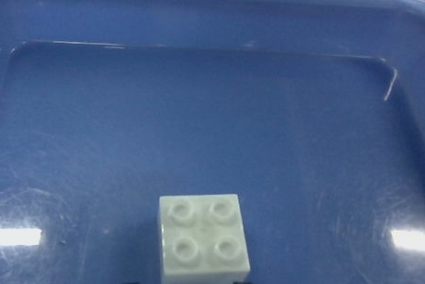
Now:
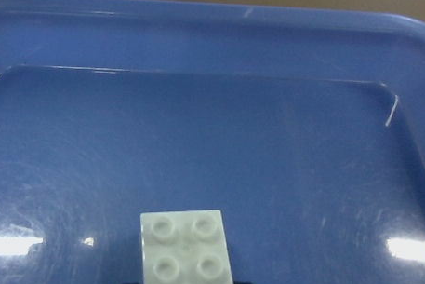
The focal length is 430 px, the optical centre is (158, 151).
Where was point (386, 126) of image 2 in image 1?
[385, 100]
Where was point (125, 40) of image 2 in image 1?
[134, 17]
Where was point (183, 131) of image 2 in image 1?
[190, 104]
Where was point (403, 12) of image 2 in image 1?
out of view
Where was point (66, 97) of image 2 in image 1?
[78, 72]
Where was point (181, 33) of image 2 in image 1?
[188, 9]
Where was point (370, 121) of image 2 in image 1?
[370, 95]
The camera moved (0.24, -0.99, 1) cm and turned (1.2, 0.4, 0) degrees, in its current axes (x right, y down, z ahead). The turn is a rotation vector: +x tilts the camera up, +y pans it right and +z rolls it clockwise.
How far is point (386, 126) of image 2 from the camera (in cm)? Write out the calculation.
Match in image 1: (385, 100)
Lens distortion: small
Without the rotation = (385, 100) rotated by (-1.2, -0.4, 0) degrees = (381, 109)
Shift in y = 109 - 126 = -17 px
Pixels from centre = 109 - 151 = -42 px
Depth = (focal length × move down - pixels from centre × move ahead) / shift = (430 × (-0.99) - (-42) × 1) / (-17) = (-425.7 - (-42)) / (-17) = -383.7 / (-17) = 22.6 cm
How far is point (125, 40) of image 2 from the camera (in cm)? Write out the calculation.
Match in image 1: (134, 17)
Lens distortion: small
Without the rotation = (134, 17) rotated by (-1.2, -0.4, 0) degrees = (131, 27)
Shift in y = 27 - 40 = -13 px
Pixels from centre = 27 - 151 = -124 px
Depth = (focal length × move down - pixels from centre × move ahead) / shift = (430 × (-0.99) - (-124) × 1) / (-13) = (-425.7 - (-124)) / (-13) = -301.7 / (-13) = 23.2 cm
